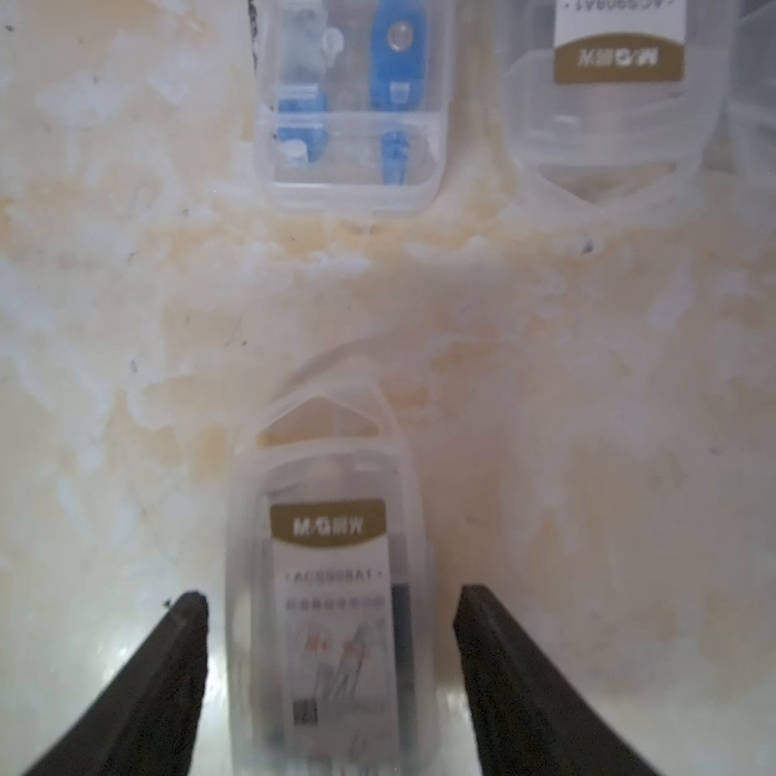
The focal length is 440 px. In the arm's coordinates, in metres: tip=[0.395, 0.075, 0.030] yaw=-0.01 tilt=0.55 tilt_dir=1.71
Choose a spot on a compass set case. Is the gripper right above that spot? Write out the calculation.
Compass set case: at (329, 531)
Spot straight below the gripper: (329, 631)
Gap right in the picture ~ 0.001 m
Gap up in the picture ~ 0.022 m
Picture right, in the arm's axes = (cos(yaw), sin(yaw)) = (cos(-0.01), sin(-0.01)) = (1.000, -0.010)
Picture up, in the arm's axes = (-sin(yaw), cos(yaw)) = (0.010, 1.000)
Move = gap right * picture right + gap up * picture up = 0.001 * (1.000, -0.010) + 0.022 * (0.010, 1.000) = (0.001, 0.022) m
New position = tip + move = (0.395, 0.075) + (0.001, 0.022) = (0.396, 0.097) m
Length of the move = sqrt(0.001**2 + 0.022**2) = 0.022 m
Lined up (within 0.02 m)? 0.022 >= 0.02, so no
